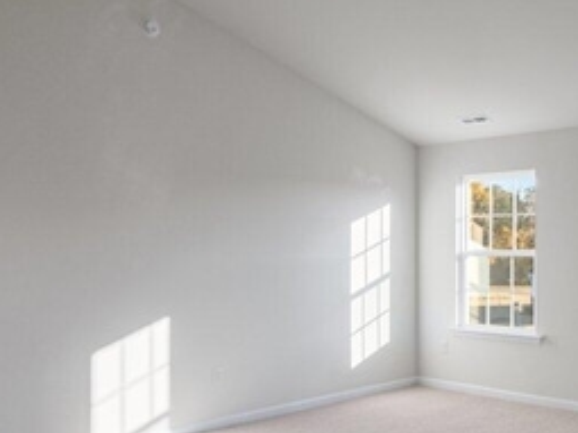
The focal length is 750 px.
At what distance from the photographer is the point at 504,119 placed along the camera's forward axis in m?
5.86

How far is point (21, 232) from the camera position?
4.59 metres

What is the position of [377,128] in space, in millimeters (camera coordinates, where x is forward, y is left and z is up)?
(6608, -793, 768)

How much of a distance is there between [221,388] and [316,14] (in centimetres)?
269

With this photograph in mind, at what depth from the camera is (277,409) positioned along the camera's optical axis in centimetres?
577

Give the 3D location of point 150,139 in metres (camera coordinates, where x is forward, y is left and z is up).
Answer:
(5.19, 0.89, 0.50)

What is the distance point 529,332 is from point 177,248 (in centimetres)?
293

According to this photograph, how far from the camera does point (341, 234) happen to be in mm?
6269

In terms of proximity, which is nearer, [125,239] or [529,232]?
[125,239]

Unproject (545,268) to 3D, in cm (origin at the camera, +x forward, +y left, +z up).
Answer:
(587, -209, -42)

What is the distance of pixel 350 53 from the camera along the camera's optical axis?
5441 millimetres

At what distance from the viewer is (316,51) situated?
219 inches

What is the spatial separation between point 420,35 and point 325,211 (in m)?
1.77

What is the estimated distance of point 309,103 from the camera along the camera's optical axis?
6.12 meters

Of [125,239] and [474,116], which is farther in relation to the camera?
[474,116]

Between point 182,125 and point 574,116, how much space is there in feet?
9.42

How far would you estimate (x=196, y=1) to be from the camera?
17.4 ft

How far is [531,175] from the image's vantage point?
20.1 feet

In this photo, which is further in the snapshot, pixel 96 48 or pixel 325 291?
pixel 325 291

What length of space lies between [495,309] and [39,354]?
369 cm

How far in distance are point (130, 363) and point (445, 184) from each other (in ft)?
10.5
